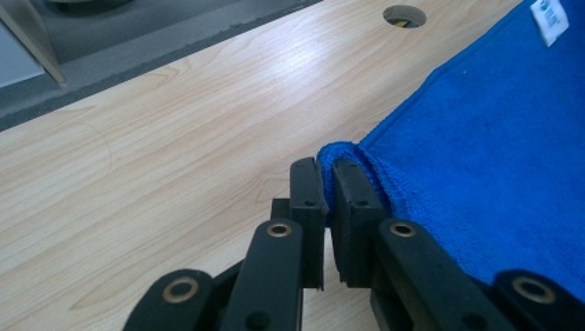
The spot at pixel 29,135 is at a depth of 252 mm.
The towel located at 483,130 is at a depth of 230 mm.
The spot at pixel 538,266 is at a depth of 179 mm.
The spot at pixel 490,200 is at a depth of 208 mm.
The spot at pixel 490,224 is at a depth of 197 mm.
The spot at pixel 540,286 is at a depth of 57 mm.
